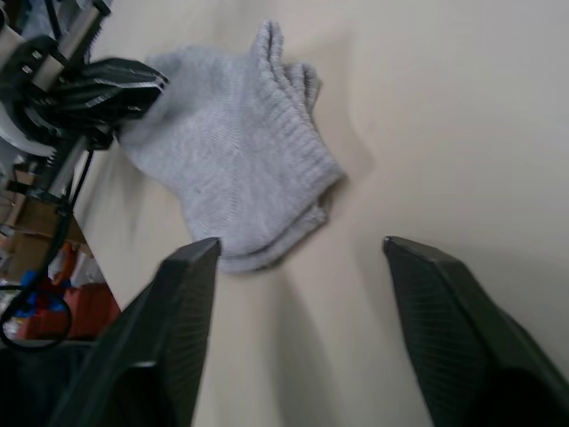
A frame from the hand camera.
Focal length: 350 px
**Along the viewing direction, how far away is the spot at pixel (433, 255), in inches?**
3.2 in

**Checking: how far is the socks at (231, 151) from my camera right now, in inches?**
6.1 in

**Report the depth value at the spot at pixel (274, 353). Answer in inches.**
4.9 in

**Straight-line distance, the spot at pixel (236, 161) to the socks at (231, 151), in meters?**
0.007 m

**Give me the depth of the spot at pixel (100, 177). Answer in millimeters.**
350 mm

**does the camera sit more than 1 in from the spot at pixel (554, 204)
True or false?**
true

